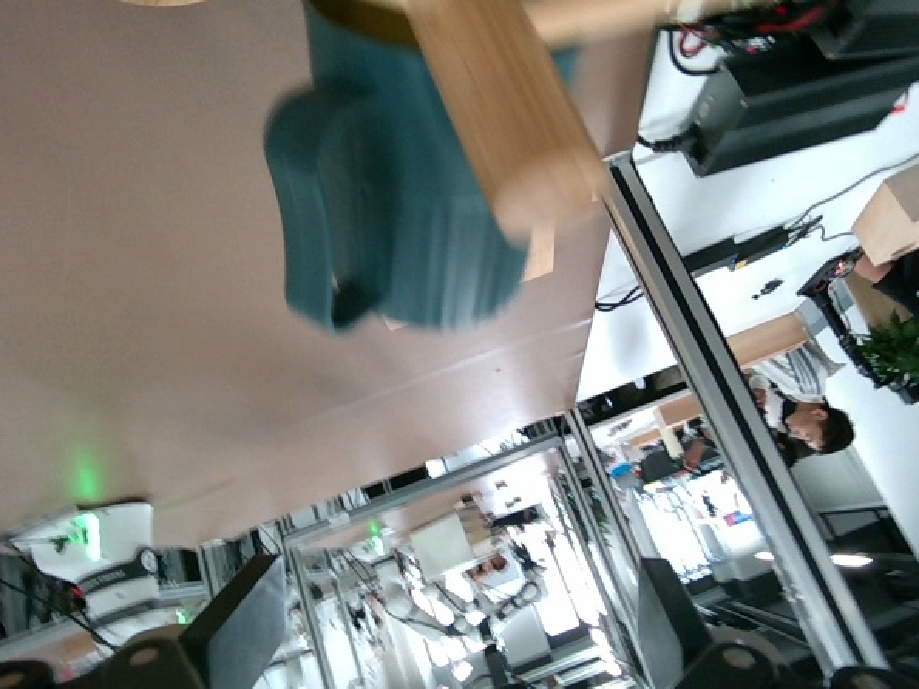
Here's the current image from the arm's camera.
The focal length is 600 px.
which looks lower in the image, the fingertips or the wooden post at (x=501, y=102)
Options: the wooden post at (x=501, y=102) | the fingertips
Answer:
the fingertips
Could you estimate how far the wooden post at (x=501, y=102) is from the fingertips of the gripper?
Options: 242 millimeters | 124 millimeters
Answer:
124 millimeters
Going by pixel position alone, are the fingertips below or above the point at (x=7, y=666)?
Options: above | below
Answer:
above
